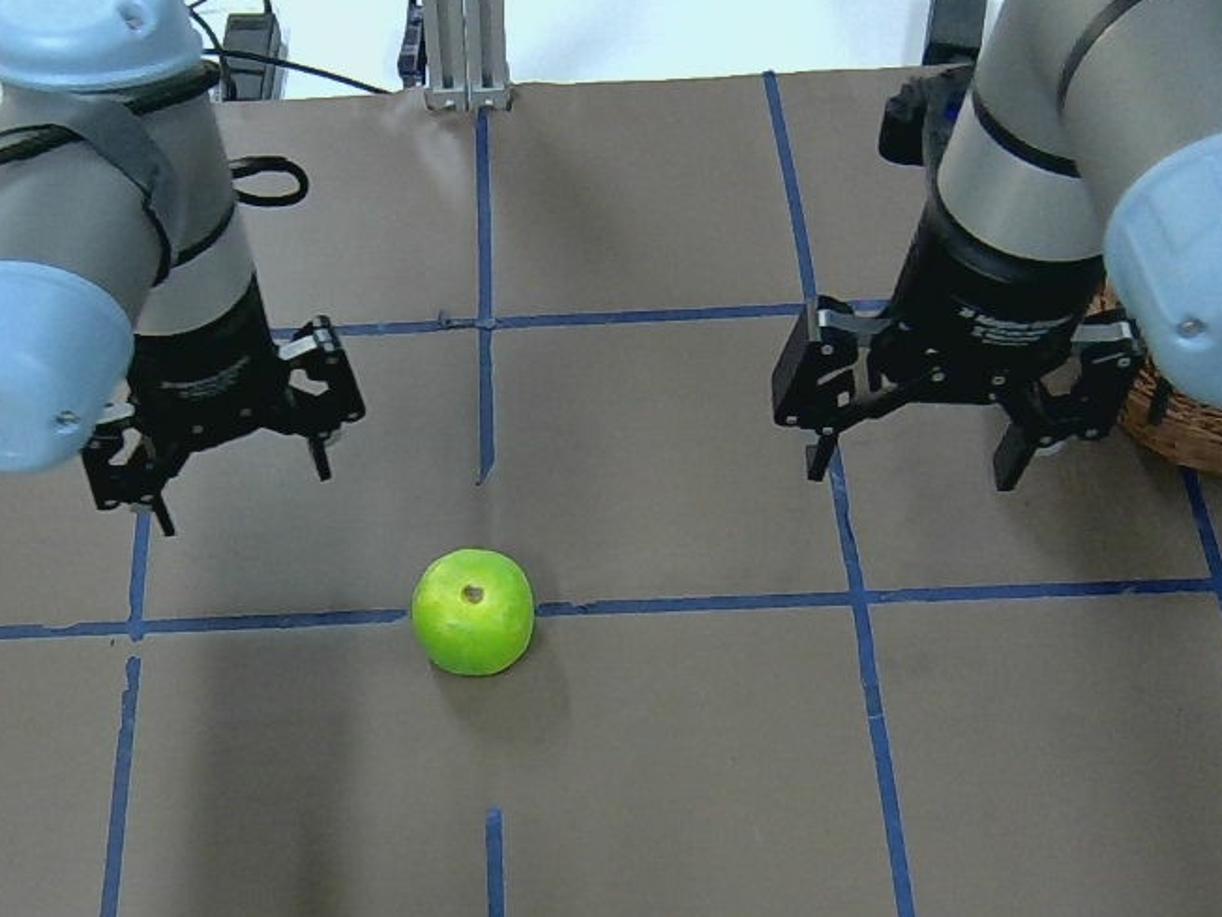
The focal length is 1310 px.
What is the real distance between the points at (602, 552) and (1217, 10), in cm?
56.7
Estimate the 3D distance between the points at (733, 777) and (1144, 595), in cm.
30.3
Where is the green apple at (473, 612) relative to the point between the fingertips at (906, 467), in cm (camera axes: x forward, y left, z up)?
16.7, 21.4, -6.9
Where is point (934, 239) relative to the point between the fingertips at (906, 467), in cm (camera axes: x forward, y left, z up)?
-14.1, 3.7, 7.1
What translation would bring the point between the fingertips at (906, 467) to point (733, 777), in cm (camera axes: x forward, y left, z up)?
17.8, 4.9, -17.3
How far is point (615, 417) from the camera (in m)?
0.941
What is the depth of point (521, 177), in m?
1.039
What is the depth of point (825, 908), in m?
0.790
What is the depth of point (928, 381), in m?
0.565
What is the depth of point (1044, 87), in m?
0.406
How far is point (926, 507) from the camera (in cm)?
89.9
